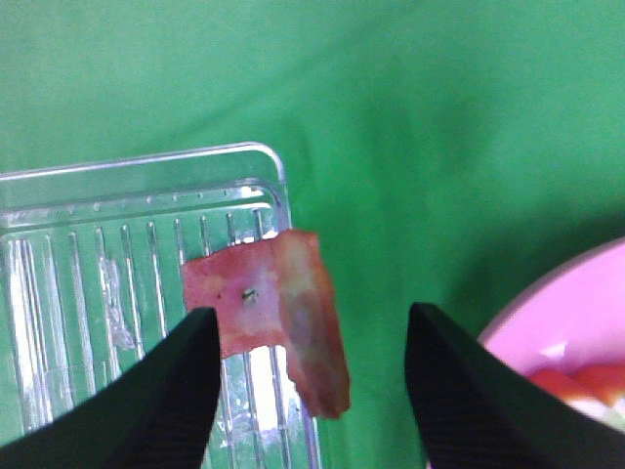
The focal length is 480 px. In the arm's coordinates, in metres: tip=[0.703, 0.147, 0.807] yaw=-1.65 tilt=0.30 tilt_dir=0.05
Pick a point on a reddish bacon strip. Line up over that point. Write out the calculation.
Reddish bacon strip: at (268, 287)
Going straight down, the gripper lands at: (310, 339)
Error right in the image ~ -0.019 m
Error up in the image ~ -0.004 m
Image right, in the arm's axes = (cos(yaw), sin(yaw)) = (cos(-1.65), sin(-1.65)) = (-0.079, -0.997)
Image up, in the arm's axes = (-sin(yaw), cos(yaw)) = (0.997, -0.079)
Move = error right * image right + error up * image up = -0.019 * (-0.079, -0.997) + (-0.004) * (0.997, -0.079) = (-0.002, 0.019) m
Target = tip + move = (0.703, 0.147) + (-0.002, 0.019) = (0.701, 0.166) m
Length of the move = sqrt((-0.002)**2 + 0.019**2) = 0.019 m
Lined up to begin with (within 0.02 m)? 0.019 < 0.02, so yes
